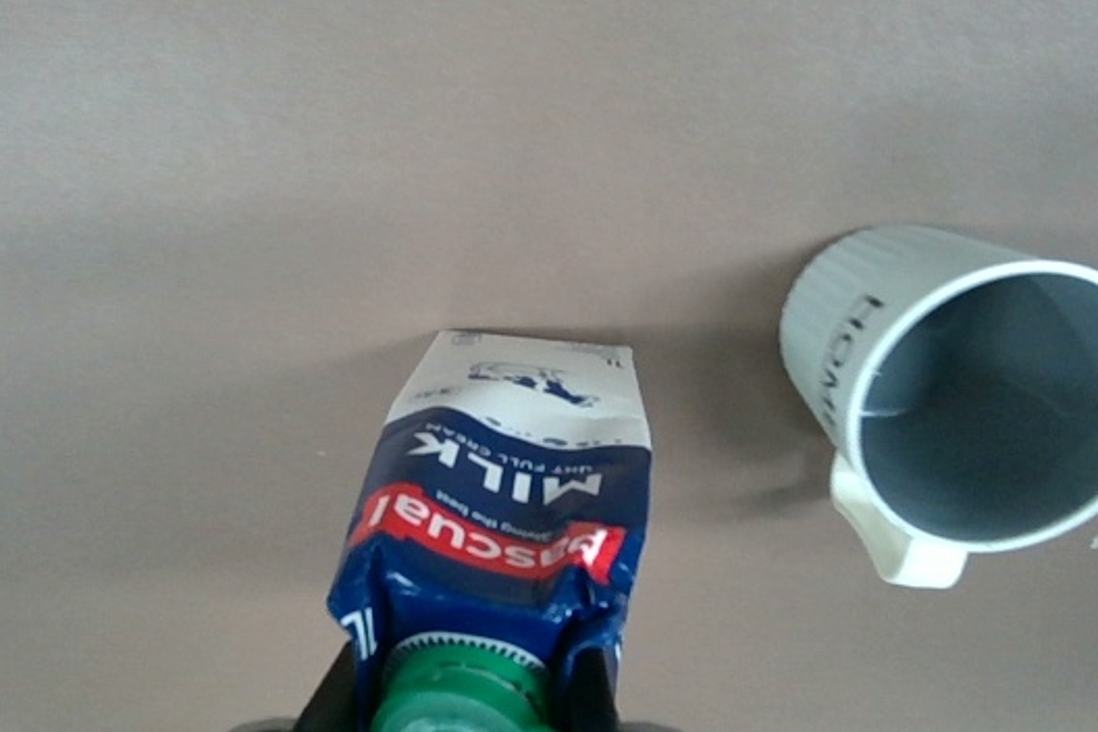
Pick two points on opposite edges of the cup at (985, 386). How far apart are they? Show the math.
True size ≈ 10.6 cm
Edges: (909, 227), (1057, 536)
Size in pixels = sqrt((1057 - 909)^2 + (536 - 227)^2) = 343 px
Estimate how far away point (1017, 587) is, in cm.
33.7
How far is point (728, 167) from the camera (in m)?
0.288
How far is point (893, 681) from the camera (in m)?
0.357
